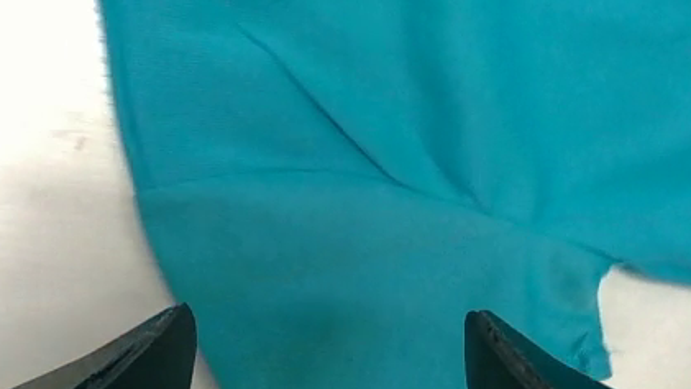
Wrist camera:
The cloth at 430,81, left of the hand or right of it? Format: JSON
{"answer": "right"}

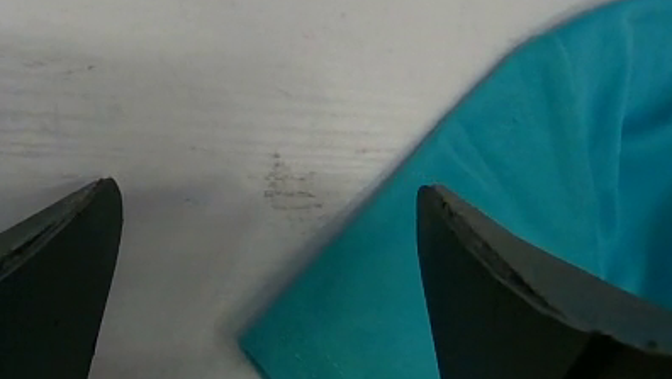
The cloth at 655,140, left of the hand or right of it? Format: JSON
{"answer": "right"}

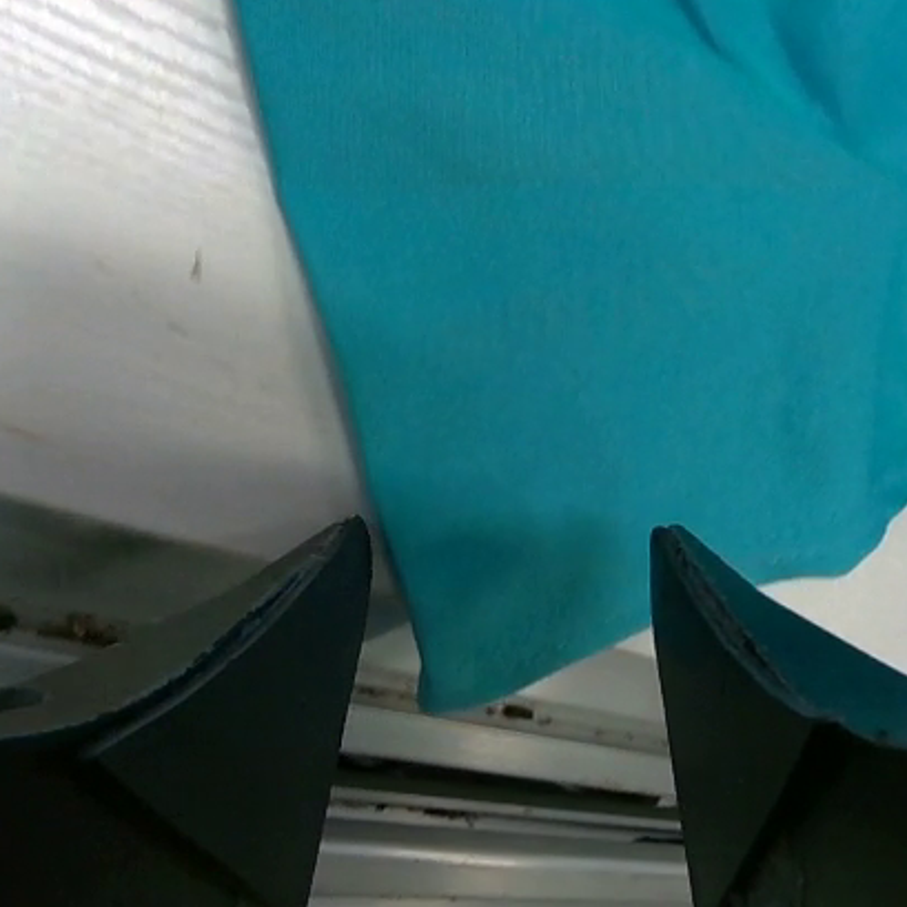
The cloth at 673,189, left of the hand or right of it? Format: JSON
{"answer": "right"}

